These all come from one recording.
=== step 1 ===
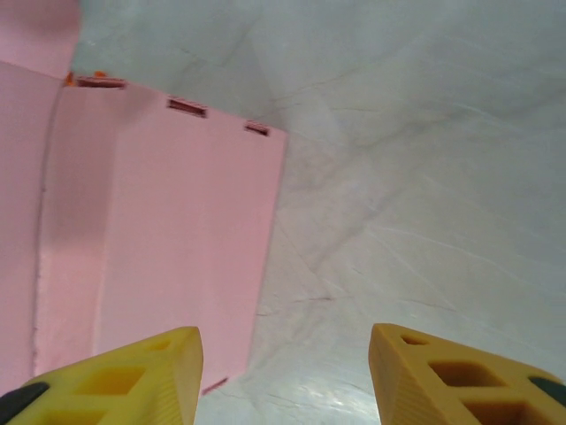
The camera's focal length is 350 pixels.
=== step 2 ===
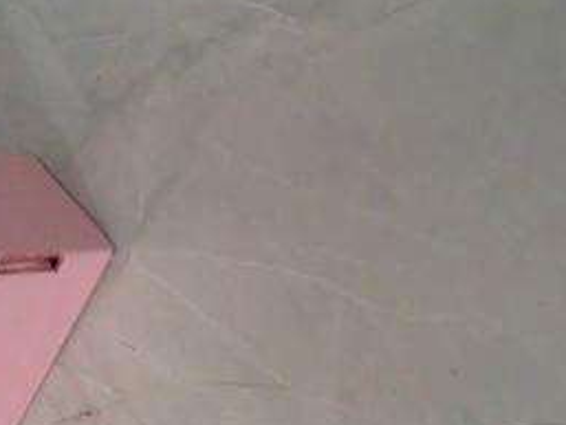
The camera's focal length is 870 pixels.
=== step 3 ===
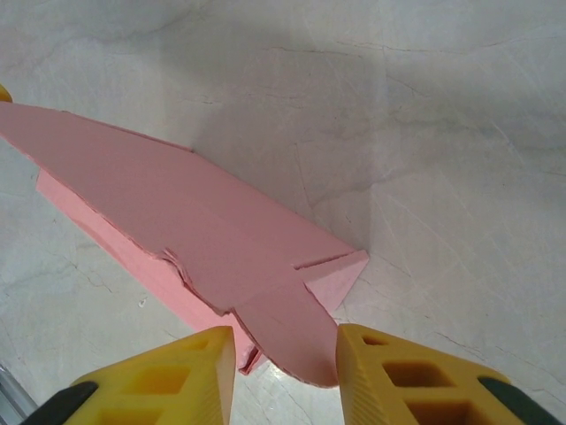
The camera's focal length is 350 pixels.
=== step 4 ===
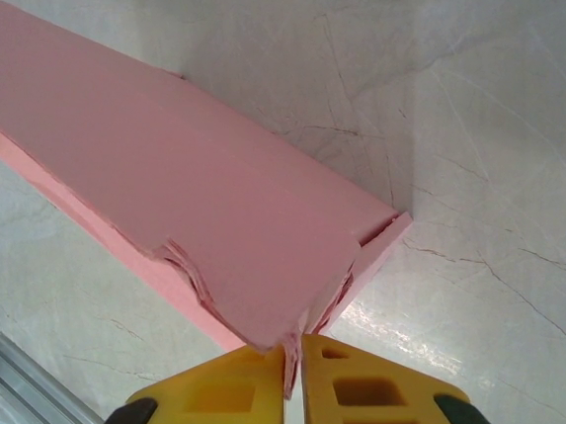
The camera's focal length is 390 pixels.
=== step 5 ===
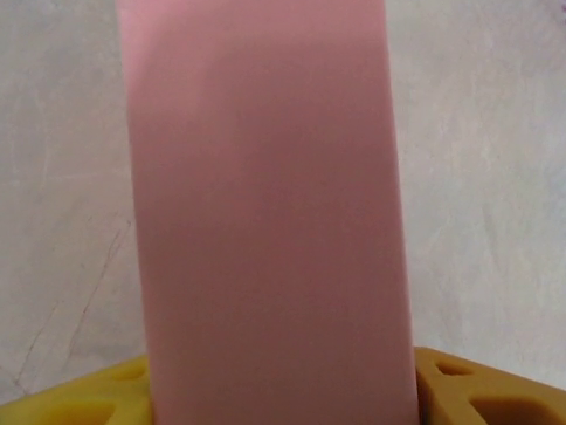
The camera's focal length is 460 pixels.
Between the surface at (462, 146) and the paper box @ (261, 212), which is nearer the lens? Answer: paper box @ (261, 212)
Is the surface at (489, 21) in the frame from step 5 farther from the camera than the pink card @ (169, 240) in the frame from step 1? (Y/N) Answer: Y
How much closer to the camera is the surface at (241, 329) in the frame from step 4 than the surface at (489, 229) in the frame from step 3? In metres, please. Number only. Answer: 0.103
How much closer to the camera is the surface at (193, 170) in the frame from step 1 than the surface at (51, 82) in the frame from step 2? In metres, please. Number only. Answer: 0.088
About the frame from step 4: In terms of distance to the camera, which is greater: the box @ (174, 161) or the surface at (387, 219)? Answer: surface at (387, 219)
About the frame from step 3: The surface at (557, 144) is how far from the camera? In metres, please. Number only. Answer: 0.166
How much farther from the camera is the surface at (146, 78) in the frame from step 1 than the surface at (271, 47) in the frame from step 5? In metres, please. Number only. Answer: 0.211
